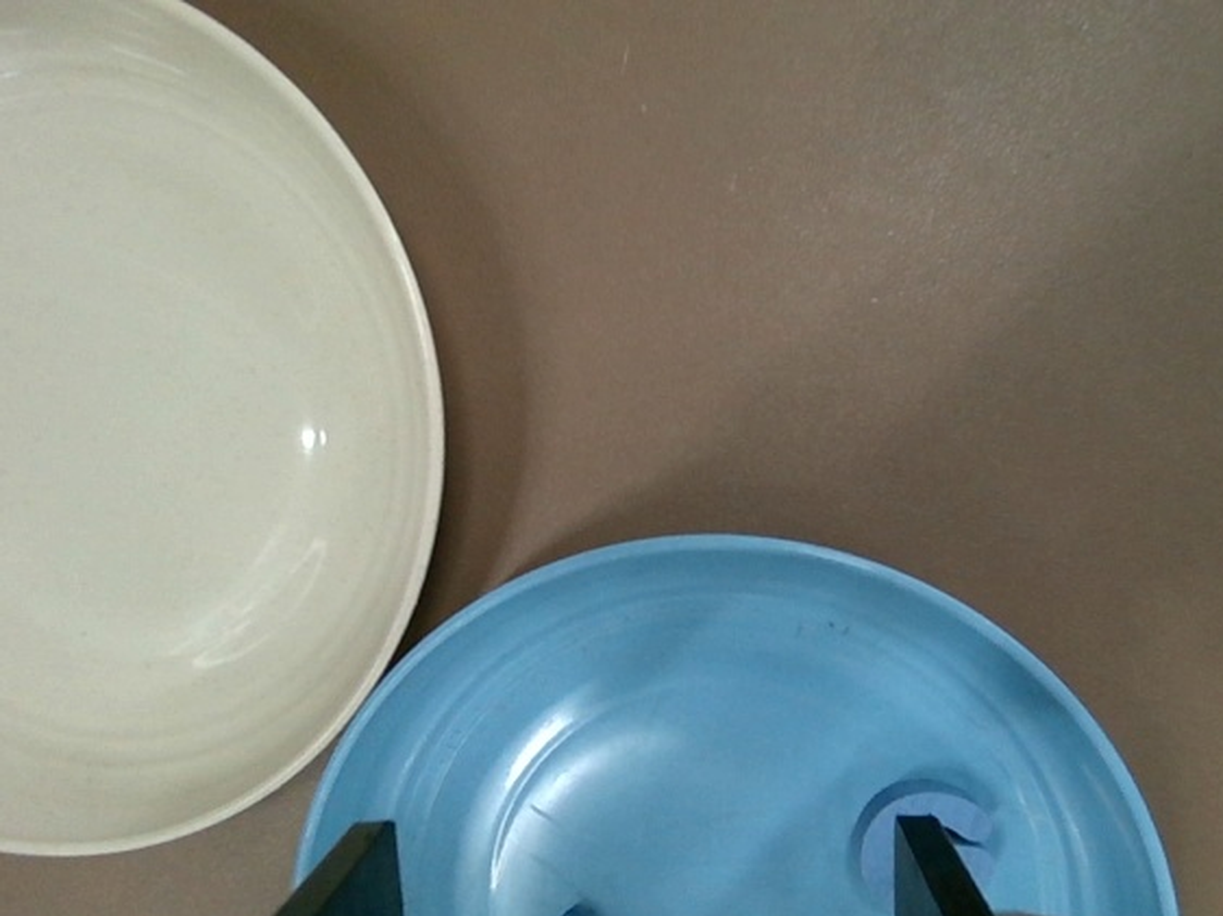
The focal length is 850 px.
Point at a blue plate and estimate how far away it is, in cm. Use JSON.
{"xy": [656, 734], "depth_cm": 20.6}
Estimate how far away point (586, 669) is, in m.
0.203
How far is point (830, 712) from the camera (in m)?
0.201
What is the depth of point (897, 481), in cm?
19.9
